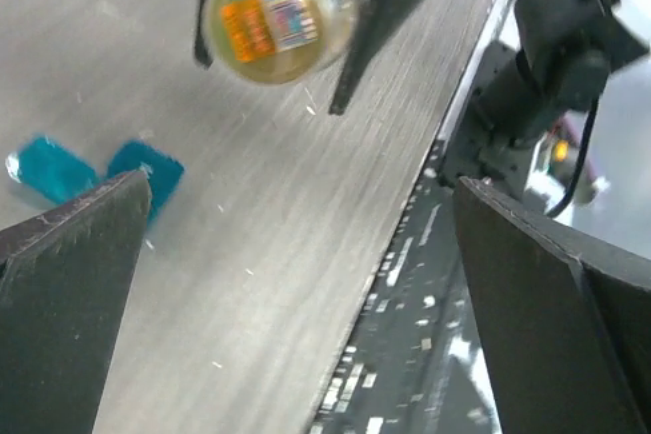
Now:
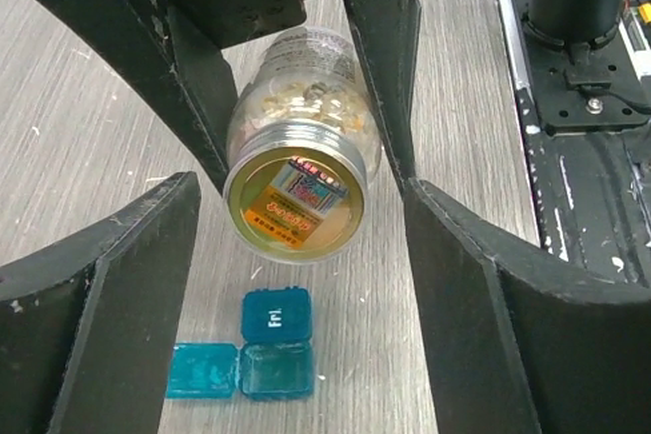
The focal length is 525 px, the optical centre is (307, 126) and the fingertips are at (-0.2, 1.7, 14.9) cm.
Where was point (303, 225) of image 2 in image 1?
[261, 45]
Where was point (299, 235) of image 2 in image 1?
[251, 52]
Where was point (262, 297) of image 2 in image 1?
[142, 151]
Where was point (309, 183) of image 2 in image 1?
[291, 13]
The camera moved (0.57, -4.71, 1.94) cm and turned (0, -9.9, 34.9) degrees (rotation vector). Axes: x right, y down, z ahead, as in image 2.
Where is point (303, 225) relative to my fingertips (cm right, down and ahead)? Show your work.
In image 1: (261, 45)
Lens distortion: small
Corrected for the turn = (261, 45) rotated by (0, 9.9, -34.9) degrees = (309, 60)
Shift in y = 60 - 225 = -165 px
Pixels from centre = 60 - 126 = -66 px
Depth = (focal length × move down - pixels from centre × move ahead) / shift = (525 × (-4.71) - (-66) × 1.94) / (-165) = (-2472.75 - (-128.04)) / (-165) = -2344.71 / (-165) = 14.2 cm
Right of the camera = (x - centre x) × depth / focal length = (303 - 307) × 14.2 / 525 = -0.1 cm
Down from the camera = (y - centre y) × depth / focal length = (225 - 126) × 14.2 / 525 = 2.7 cm
From the fingertips = (right, down, depth) - fingertips = (-0.1, 2.7, 14.2) - (-0.2, 1.7, 14.9) = (0.1, 1.0, -0.7) cm
Would closing now pinch that exact spot? yes
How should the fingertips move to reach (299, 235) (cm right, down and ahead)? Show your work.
In image 1: (251, 52)
Lens distortion: small
Corrected for the turn = (251, 52) rotated by (0, 9.9, -34.9) degrees = (305, 71)
Shift in y = 71 - 235 = -164 px
Pixels from centre = 71 - 126 = -55 px
Depth = (focal length × move down - pixels from centre × move ahead) / shift = (525 × (-4.71) - (-55) × 1.94) / (-164) = (-2472.75 - (-106.7)) / (-164) = -2366.05 / (-164) = 14.4 cm
Right of the camera = (x - centre x) × depth / focal length = (299 - 307) × 14.4 / 525 = -0.2 cm
Down from the camera = (y - centre y) × depth / focal length = (235 - 126) × 14.4 / 525 = 3.0 cm
From the fingertips = (right, down, depth) - fingertips = (-0.2, 3.0, 14.4) - (-0.2, 1.7, 14.9) = (0.0, 1.3, -0.5) cm
Would closing now pinch that exact spot? yes
